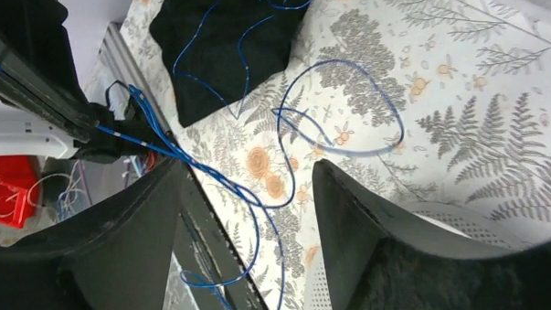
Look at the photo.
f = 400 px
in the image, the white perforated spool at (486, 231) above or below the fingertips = below
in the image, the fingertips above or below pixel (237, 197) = above
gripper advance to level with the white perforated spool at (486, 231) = 0.054 m
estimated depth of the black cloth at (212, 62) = 0.555 m
